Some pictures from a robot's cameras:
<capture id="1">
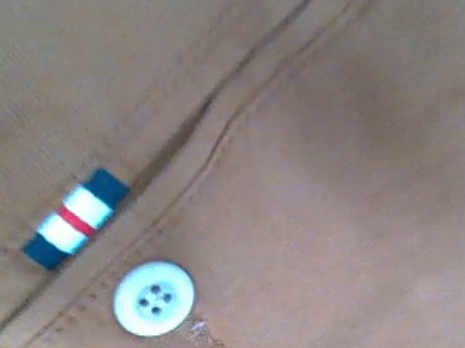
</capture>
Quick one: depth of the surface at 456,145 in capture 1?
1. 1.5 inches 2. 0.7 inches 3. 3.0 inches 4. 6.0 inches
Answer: 4. 6.0 inches
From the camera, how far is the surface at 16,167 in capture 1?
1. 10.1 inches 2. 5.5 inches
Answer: 2. 5.5 inches
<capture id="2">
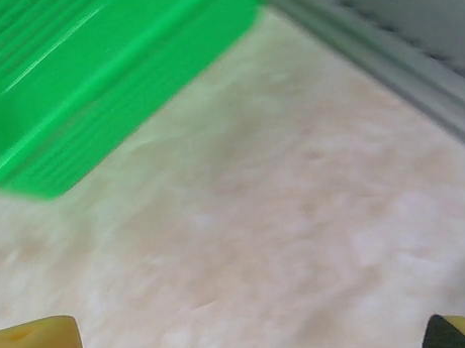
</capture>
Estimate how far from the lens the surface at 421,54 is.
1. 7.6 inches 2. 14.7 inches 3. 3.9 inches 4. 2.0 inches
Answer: 2. 14.7 inches
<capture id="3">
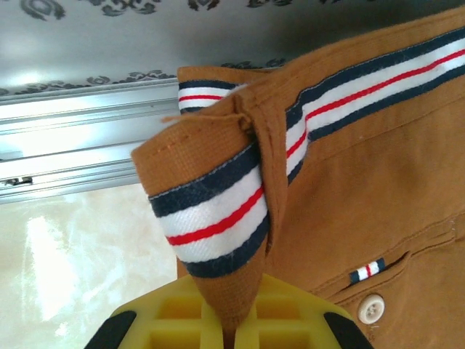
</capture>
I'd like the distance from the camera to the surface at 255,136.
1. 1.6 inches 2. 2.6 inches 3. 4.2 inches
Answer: 2. 2.6 inches
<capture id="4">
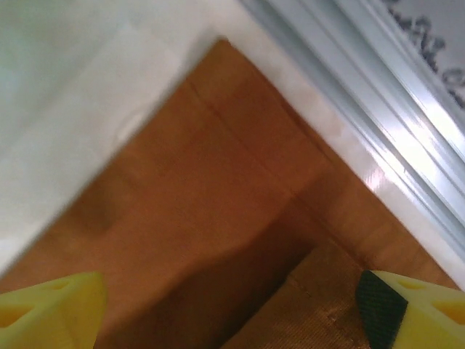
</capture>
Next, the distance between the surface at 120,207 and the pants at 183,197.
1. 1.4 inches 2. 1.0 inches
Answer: 2. 1.0 inches
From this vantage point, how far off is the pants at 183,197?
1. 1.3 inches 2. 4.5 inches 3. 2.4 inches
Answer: 2. 4.5 inches
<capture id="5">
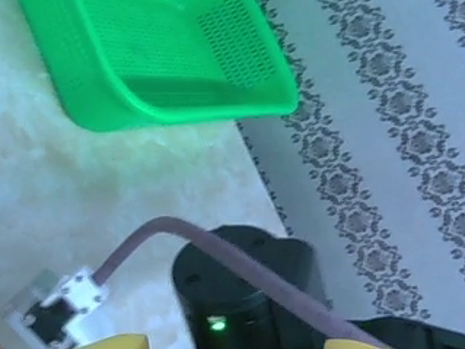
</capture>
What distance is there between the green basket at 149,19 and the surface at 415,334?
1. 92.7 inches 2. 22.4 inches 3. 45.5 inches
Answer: 2. 22.4 inches
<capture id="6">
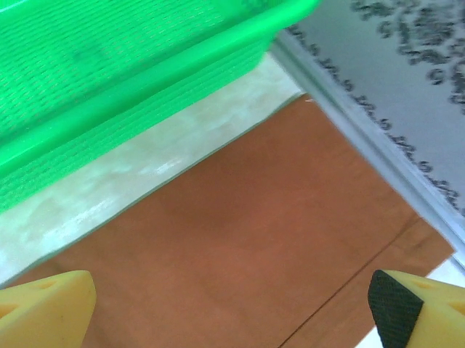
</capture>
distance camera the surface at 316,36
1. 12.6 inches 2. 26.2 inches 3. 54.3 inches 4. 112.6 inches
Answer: 1. 12.6 inches
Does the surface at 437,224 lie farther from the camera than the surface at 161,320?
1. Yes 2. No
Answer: 1. Yes
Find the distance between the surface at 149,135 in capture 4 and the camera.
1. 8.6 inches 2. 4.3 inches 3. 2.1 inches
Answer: 2. 4.3 inches
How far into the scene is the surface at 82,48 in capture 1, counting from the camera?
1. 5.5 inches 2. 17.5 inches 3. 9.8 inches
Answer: 1. 5.5 inches
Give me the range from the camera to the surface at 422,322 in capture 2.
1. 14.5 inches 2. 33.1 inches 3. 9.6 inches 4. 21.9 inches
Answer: 3. 9.6 inches
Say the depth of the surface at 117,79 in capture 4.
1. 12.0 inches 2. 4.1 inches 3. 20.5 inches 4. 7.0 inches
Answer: 2. 4.1 inches
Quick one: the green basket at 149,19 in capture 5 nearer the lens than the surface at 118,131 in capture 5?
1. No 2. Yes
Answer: 1. No
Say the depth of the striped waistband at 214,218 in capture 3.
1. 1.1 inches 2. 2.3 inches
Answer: 2. 2.3 inches
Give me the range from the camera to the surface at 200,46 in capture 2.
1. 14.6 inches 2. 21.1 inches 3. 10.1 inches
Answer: 1. 14.6 inches
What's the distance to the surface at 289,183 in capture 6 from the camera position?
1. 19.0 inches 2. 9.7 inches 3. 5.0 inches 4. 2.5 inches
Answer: 2. 9.7 inches
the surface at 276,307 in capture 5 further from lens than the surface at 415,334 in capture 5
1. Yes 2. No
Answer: 2. No
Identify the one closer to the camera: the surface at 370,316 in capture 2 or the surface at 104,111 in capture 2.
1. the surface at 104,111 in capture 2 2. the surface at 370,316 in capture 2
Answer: 2. the surface at 370,316 in capture 2
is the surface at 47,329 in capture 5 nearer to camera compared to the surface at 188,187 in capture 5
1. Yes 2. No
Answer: 1. Yes
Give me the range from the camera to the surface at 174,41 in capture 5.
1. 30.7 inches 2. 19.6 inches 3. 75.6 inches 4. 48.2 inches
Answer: 1. 30.7 inches
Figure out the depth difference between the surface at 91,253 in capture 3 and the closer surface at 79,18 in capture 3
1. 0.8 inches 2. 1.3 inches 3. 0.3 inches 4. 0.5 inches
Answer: 2. 1.3 inches
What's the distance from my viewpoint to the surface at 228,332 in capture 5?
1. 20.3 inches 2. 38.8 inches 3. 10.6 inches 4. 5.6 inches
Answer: 3. 10.6 inches
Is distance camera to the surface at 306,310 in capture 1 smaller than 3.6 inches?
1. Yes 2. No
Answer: 2. No
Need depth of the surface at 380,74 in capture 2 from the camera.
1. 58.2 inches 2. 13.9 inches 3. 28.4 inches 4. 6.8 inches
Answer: 2. 13.9 inches
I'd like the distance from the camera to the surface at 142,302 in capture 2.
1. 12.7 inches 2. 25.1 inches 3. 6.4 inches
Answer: 1. 12.7 inches
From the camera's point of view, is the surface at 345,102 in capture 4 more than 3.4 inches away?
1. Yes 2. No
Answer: 1. Yes
